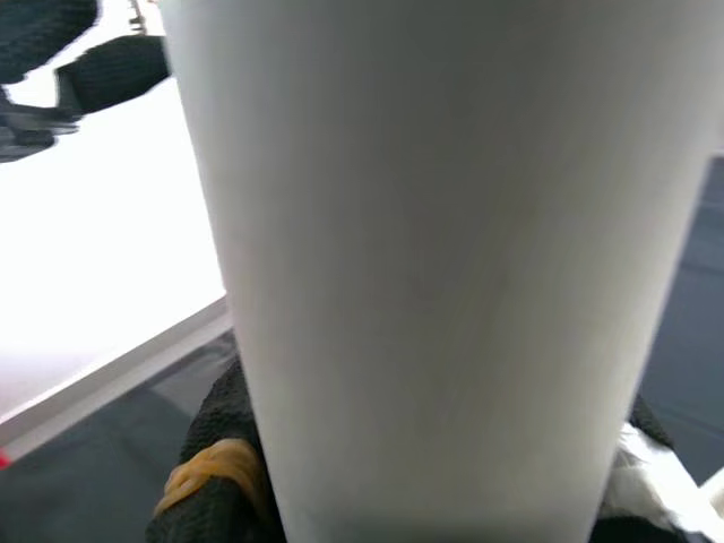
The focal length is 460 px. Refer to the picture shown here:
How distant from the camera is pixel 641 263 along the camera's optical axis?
1.97 inches

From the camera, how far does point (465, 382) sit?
52 millimetres

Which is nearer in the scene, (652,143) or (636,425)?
(652,143)

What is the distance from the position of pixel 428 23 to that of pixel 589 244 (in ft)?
0.09

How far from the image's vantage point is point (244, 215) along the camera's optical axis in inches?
2.01

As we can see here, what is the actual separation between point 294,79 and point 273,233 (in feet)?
0.05

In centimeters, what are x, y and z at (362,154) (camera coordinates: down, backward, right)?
(-1.1, -4.5, 0.0)

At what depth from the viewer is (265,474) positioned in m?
0.06

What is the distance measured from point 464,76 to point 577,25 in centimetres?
1.1

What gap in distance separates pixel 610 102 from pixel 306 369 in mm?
43

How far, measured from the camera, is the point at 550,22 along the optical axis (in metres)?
0.04

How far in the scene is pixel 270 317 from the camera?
5.5 centimetres

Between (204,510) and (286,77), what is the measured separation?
0.05 meters

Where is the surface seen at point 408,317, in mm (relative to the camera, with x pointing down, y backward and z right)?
(5, -49, 5)

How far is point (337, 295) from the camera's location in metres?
0.05

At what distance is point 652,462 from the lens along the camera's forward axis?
0.208ft

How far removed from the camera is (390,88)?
0.139 ft

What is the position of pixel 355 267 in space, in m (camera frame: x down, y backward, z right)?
(0.000, -0.048, -0.001)

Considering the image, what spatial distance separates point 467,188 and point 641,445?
0.05 m

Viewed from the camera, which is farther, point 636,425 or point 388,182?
point 636,425
